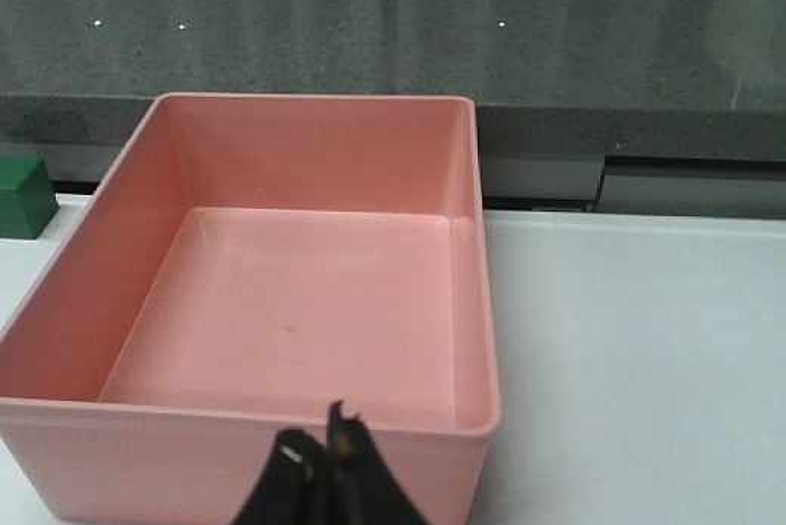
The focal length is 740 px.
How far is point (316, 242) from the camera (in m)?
0.584
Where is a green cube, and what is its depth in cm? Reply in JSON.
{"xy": [9, 197], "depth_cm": 58.5}
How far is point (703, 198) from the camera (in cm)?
59.3
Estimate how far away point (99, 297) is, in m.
0.465
